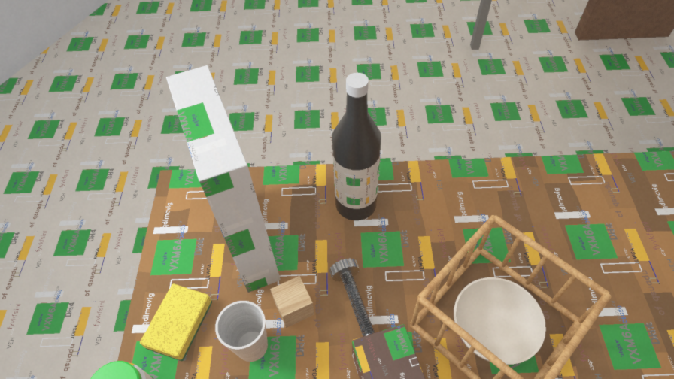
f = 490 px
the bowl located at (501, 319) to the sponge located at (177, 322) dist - 51 cm.
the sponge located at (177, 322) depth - 75 cm.
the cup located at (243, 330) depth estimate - 76 cm.
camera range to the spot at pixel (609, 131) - 217 cm.
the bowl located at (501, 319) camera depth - 77 cm.
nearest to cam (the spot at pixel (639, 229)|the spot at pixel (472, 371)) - The spot at pixel (472, 371).
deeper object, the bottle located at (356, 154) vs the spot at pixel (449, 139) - The spot at pixel (449, 139).
